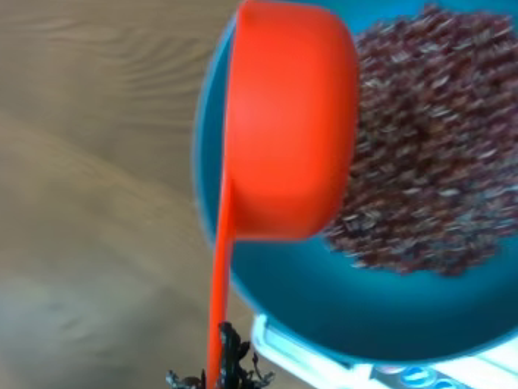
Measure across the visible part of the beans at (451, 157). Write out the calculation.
Physical size ≈ 11.1 cm
Edge pixels: (434, 272), (475, 12)
Size in the image = √((475 - 434)² + (272 - 12)²) = 263 px
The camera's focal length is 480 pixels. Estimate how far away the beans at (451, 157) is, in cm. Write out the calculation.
Distance = focal length × physical size / size in the image = 480 × 11.1 / 263 = 20.3 cm
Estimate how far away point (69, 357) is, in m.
0.482
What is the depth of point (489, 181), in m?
0.195
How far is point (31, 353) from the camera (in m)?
0.534
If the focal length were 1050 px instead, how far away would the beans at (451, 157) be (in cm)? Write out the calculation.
Distance = focal length × physical size / size in the image = 1050 × 11.1 / 263 = 44.3 cm
